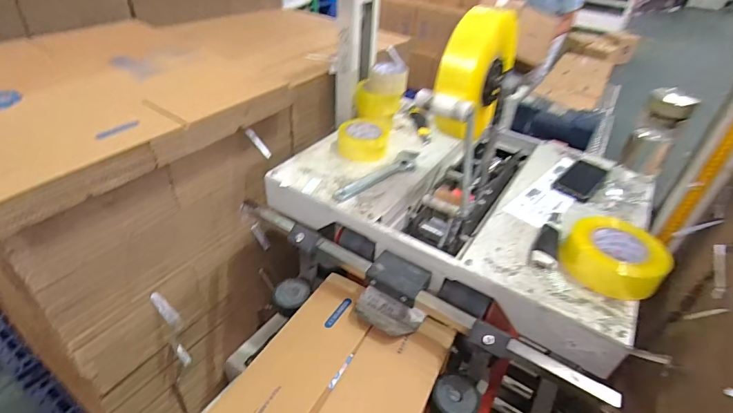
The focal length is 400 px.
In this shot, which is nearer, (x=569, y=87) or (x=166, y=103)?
(x=166, y=103)

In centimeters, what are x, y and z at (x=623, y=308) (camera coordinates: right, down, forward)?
(37.6, 14.9, 58.2)

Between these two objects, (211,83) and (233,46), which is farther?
(233,46)

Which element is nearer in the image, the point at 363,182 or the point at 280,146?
the point at 363,182

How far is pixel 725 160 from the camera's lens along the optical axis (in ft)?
2.062

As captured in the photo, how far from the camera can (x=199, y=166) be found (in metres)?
0.780

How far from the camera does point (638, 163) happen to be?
74.6 centimetres

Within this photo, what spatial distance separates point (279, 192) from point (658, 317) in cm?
75.3

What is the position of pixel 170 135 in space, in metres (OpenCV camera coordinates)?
(-0.333, -0.120, 0.676)

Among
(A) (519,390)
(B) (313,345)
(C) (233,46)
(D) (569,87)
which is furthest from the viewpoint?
(D) (569,87)

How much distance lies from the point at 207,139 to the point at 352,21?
42.4cm

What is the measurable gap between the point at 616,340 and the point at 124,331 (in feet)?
2.814

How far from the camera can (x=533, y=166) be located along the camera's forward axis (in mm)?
884

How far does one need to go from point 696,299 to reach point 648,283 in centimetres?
12.5

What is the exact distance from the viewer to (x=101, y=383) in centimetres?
79.0

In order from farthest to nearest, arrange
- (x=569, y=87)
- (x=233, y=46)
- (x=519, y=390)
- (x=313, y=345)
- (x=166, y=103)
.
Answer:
(x=569, y=87) > (x=233, y=46) > (x=519, y=390) > (x=166, y=103) > (x=313, y=345)

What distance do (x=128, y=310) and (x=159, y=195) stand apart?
9.64 inches

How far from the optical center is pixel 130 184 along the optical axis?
26.70 inches

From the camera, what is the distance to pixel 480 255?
653 millimetres

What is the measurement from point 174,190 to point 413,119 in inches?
23.00

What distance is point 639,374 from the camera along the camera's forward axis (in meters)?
0.692

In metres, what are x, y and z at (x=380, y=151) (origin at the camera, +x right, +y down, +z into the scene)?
(0.032, -0.122, 0.887)

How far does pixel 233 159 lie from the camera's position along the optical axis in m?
0.853
